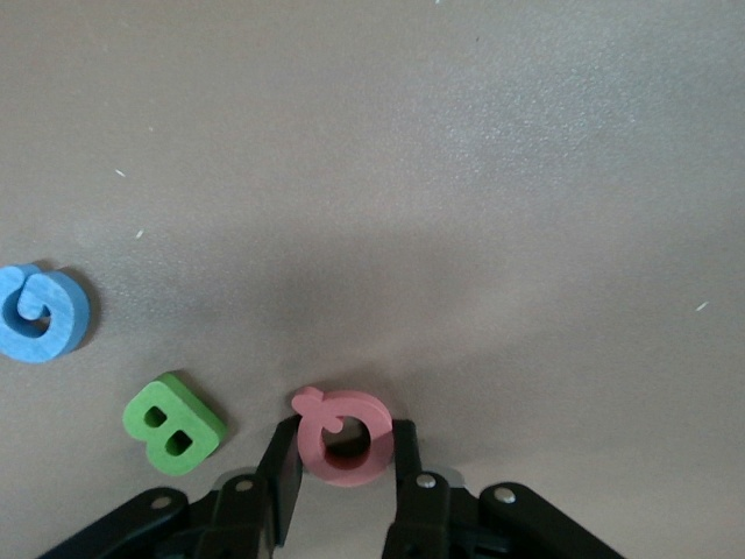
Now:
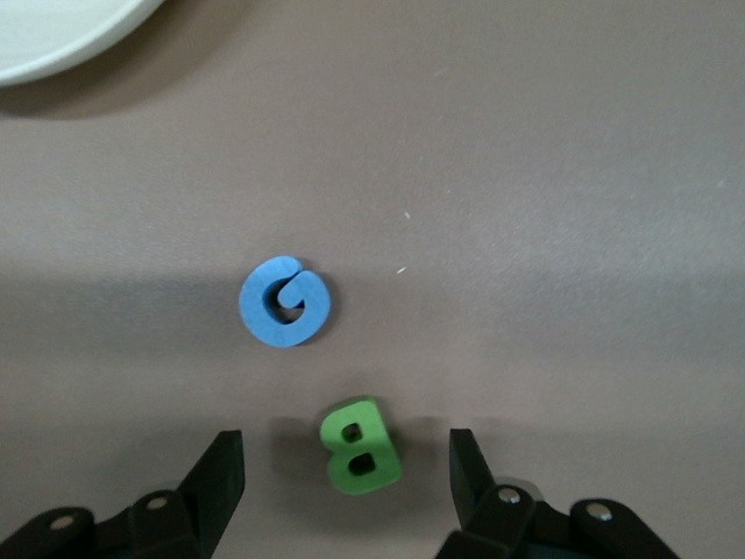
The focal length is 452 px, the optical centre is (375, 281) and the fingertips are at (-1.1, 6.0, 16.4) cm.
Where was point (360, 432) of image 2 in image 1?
[163, 413]
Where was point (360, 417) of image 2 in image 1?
[156, 399]
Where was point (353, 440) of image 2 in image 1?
[159, 423]
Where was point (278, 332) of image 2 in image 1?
[37, 347]
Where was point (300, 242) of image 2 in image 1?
[22, 246]
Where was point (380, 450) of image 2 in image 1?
[189, 424]
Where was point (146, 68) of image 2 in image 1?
out of view
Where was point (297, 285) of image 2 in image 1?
[31, 293]
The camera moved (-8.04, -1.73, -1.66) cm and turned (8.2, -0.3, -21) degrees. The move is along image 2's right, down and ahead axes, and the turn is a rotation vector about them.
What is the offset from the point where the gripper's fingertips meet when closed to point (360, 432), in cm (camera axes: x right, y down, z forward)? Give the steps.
Match in image 1: (163, 413)
Lens distortion: small
With the camera's turn undone = (163, 413) rotated by (-8.2, 0.3, 21) degrees = (111, 395)
Parallax in x = 111 - 360 = -249 px
Pixels from centre = 111 - 375 = -264 px
Depth = (focal length × move right - pixels from centre × move ahead) / parallax = (452 × (-8.04) - (-264) × (-1.66)) / (-249) = (-3634.08 - 438.24) / (-249) = -4072.32 / (-249) = 16.4 cm
Right of the camera = (x - centre x) × depth / focal length = (360 - 375) × 16.4 / 452 = -0.5 cm
Down from the camera = (y - centre y) × depth / focal length = (432 - 281) × 16.4 / 452 = 5.5 cm
Offset = (right, down, depth) - fingertips = (-0.5, 5.5, 16.4) - (-1.1, 6.0, 16.4) = (0.6, -0.5, 0.0) cm
If I closed now, would that point be between the fingertips? yes
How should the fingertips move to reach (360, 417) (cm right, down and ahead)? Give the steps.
Match in image 1: (156, 399)
Lens distortion: small
With the camera's turn undone = (156, 399) rotated by (-8.2, 0.3, 21) degrees = (111, 378)
Parallax in x = 111 - 360 = -249 px
Pixels from centre = 111 - 375 = -264 px
Depth = (focal length × move right - pixels from centre × move ahead) / parallax = (452 × (-8.04) - (-264) × (-1.66)) / (-249) = (-3634.08 - 438.24) / (-249) = -4072.32 / (-249) = 16.4 cm
Right of the camera = (x - centre x) × depth / focal length = (360 - 375) × 16.4 / 452 = -0.5 cm
Down from the camera = (y - centre y) × depth / focal length = (417 - 281) × 16.4 / 452 = 4.9 cm
Offset = (right, down, depth) - fingertips = (-0.5, 4.9, 16.4) - (-1.1, 6.0, 16.4) = (0.6, -1.1, 0.0) cm
If I closed now, would that point be between the fingertips? maybe
